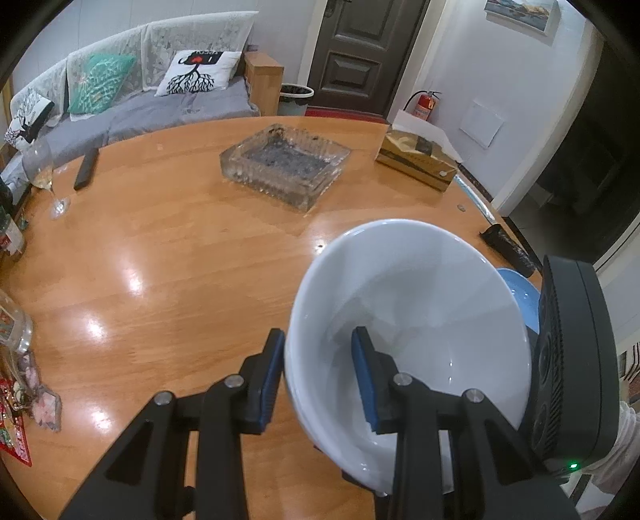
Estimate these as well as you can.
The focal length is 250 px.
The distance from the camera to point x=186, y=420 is 6.3 centimeters.
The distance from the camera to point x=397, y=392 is 7.1 centimeters.
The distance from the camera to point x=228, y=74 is 91.2 centimeters.
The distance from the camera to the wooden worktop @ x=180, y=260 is 24.2 centimeters.
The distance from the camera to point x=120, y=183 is 29.2 centimeters.
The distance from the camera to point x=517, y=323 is 10.1 centimeters.
